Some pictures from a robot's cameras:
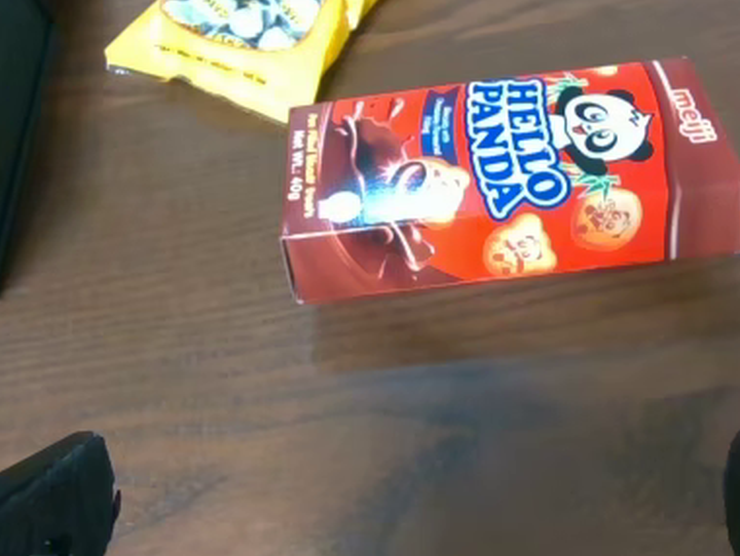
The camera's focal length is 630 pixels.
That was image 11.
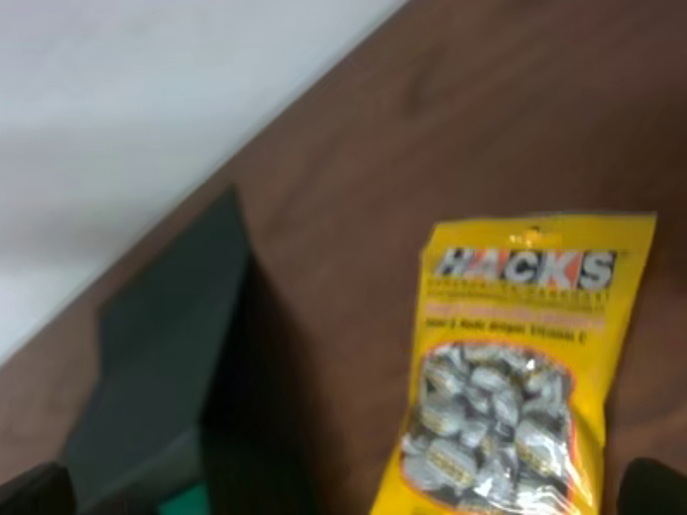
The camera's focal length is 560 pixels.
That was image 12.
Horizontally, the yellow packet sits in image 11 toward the left.
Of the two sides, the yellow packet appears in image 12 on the right.
